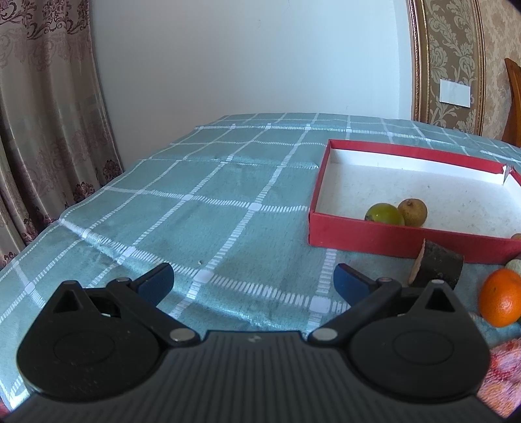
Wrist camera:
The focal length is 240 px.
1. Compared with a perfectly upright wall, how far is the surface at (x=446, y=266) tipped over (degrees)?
58
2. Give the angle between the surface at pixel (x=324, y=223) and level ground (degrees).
87
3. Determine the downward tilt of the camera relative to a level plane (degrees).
34
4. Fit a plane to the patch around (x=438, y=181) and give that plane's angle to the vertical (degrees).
88
